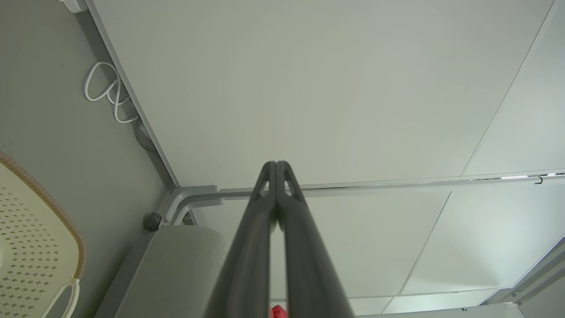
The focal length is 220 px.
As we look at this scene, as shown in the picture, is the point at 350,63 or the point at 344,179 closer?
the point at 350,63

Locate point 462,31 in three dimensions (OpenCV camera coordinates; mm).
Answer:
(495, -333, 571)

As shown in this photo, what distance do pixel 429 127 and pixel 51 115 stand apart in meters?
1.082

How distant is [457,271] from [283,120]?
1.510 metres

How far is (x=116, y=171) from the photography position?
665 millimetres

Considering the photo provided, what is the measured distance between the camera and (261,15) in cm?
54.9

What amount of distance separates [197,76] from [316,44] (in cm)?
35.2

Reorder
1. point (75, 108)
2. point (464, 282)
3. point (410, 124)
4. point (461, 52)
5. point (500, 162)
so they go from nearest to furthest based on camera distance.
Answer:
point (75, 108), point (461, 52), point (410, 124), point (500, 162), point (464, 282)

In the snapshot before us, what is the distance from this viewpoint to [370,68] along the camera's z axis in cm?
62.8

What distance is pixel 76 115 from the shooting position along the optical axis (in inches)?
21.49

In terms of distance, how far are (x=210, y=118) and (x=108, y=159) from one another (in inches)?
12.81

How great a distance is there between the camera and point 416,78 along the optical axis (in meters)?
0.646

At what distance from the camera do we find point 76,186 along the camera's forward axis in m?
0.530

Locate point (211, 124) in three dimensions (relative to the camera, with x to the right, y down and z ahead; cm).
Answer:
(-24.0, -9.2, 72.6)

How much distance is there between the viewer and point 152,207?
0.814m

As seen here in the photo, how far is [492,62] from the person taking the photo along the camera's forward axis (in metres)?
0.618

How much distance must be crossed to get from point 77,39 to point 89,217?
0.483 meters

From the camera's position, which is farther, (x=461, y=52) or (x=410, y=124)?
(x=410, y=124)

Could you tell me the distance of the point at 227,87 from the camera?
65.4cm

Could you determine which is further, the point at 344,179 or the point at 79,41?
the point at 344,179

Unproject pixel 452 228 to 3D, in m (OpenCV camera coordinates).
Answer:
(0.846, 0.382, 1.052)

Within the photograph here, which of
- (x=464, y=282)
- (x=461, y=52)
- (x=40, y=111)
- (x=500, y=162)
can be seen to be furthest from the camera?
(x=464, y=282)

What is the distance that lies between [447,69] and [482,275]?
151.0 cm
